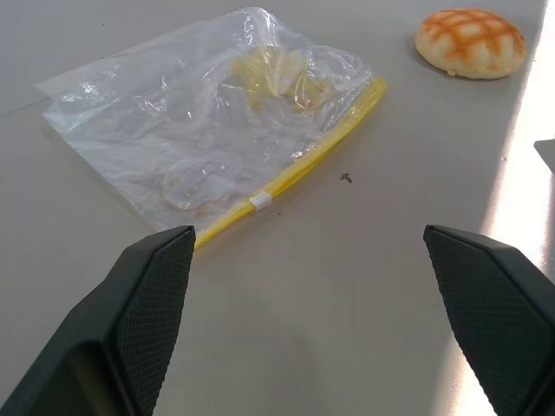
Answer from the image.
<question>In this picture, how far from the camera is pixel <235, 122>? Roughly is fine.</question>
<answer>23 centimetres</answer>
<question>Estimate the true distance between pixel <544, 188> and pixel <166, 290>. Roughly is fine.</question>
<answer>24 centimetres</answer>
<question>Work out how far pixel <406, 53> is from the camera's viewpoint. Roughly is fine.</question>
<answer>32 centimetres</answer>
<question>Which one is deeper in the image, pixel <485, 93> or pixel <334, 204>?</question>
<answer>Pixel <485, 93></answer>
